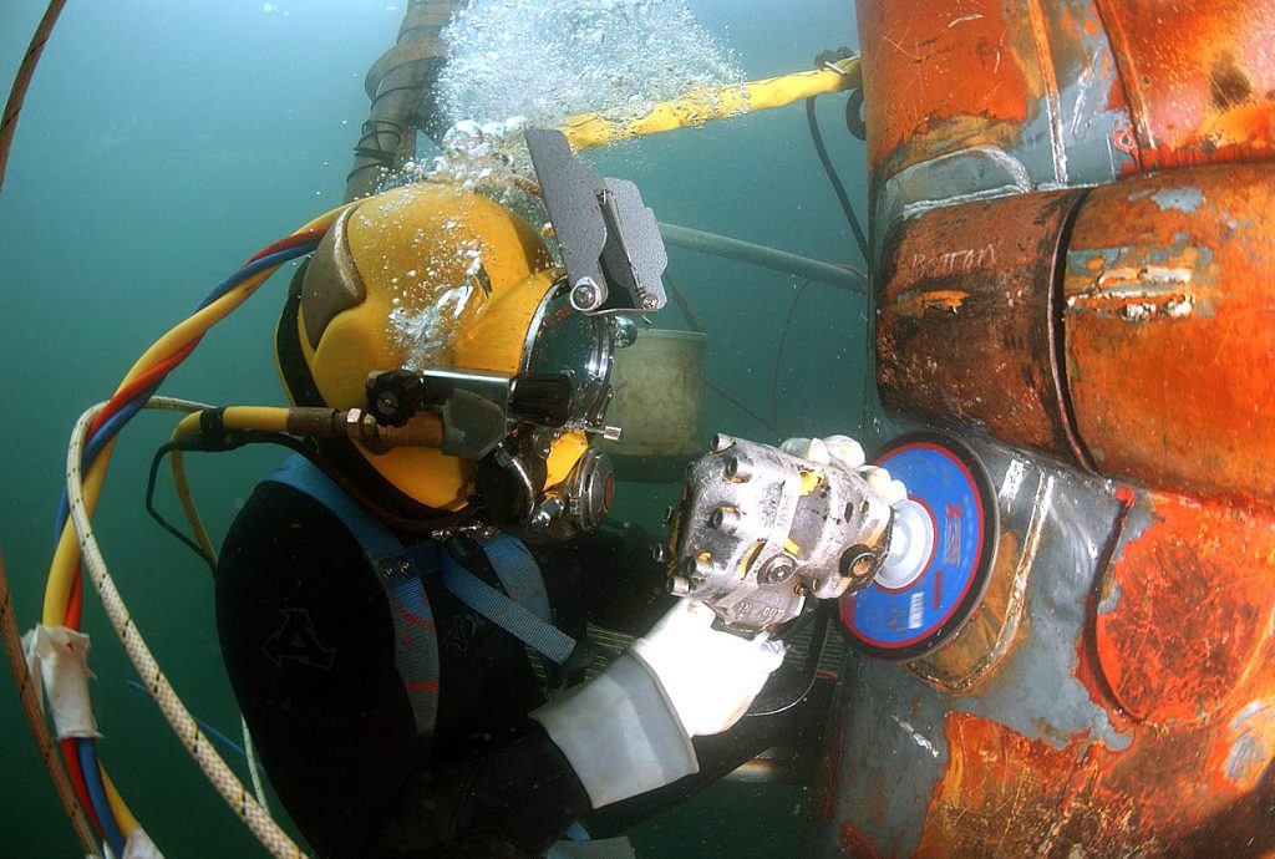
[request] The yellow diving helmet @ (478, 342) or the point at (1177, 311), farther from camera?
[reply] the yellow diving helmet @ (478, 342)
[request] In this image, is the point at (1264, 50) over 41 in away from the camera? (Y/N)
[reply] N
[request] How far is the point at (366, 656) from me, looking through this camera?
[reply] 71.1 cm
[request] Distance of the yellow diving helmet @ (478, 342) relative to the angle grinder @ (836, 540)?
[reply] 38.0 cm
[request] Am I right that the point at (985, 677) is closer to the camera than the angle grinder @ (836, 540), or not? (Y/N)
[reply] N
